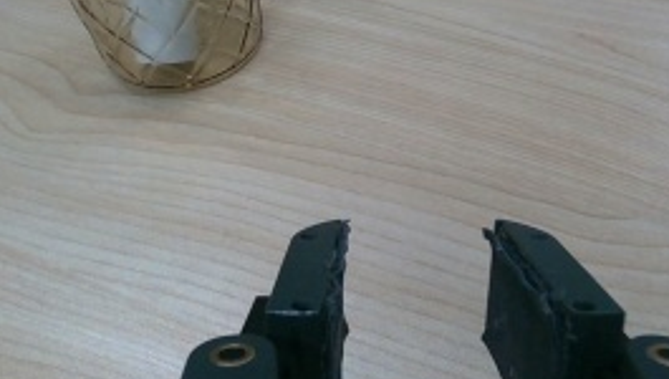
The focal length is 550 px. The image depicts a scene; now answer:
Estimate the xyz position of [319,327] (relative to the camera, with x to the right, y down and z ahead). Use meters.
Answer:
(-0.002, 0.019, 0.073)

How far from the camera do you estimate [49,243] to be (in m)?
0.191

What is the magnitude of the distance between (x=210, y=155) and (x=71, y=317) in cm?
7.4

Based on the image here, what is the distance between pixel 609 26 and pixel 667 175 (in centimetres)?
8.7

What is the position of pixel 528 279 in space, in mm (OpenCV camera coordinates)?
(30, 14, 83)

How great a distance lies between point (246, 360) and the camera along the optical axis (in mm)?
69

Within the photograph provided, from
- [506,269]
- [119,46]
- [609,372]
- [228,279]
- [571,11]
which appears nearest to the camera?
[609,372]

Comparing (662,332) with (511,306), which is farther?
(662,332)

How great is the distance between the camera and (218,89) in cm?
23.5

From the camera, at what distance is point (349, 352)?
0.505 ft

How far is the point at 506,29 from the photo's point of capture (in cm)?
24.4

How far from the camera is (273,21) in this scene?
26.4cm

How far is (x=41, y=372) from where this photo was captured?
160 mm

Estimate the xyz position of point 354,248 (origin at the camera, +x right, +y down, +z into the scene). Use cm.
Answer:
(0.7, 1.9, 17.6)

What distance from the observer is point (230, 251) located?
0.181 m

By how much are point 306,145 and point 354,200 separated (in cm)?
3.3

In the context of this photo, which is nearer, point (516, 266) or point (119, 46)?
point (516, 266)

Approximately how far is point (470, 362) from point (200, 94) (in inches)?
6.05

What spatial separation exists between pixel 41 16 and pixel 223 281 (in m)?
0.192

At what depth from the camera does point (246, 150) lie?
21.1 cm

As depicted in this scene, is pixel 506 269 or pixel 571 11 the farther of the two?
pixel 571 11

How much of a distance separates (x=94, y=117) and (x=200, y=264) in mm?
92

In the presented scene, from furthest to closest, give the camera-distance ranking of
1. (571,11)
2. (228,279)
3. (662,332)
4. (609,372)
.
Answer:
(571,11) → (228,279) → (662,332) → (609,372)
